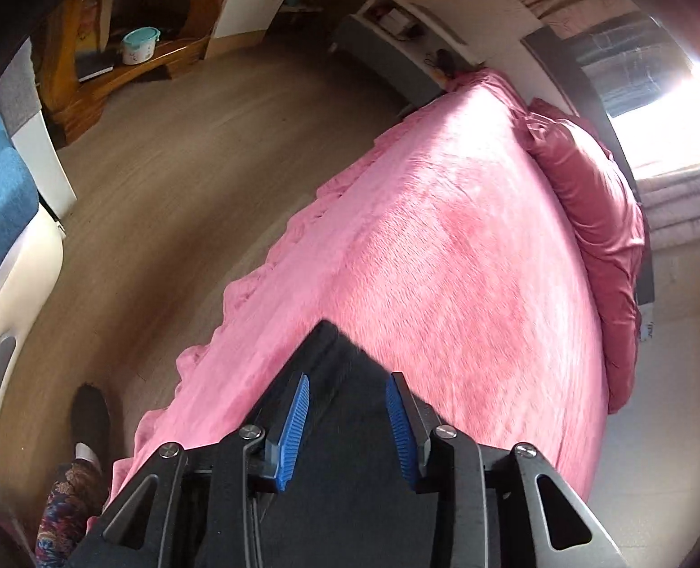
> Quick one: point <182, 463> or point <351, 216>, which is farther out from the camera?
point <351, 216>
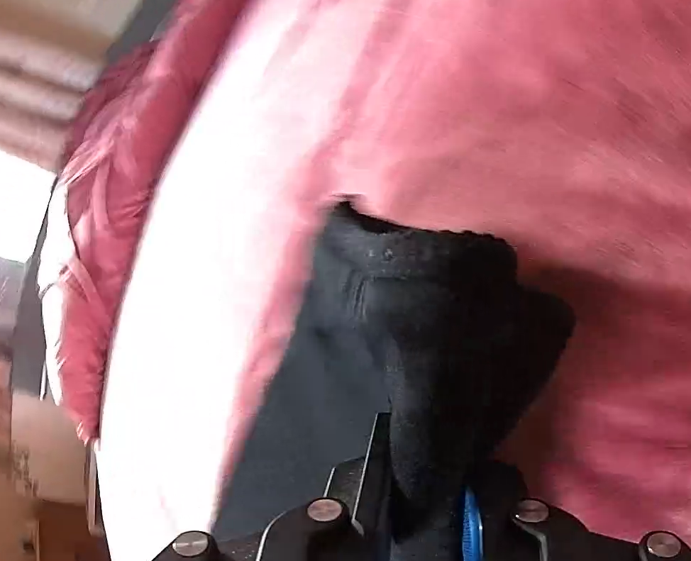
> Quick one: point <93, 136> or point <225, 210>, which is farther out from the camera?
point <93, 136>
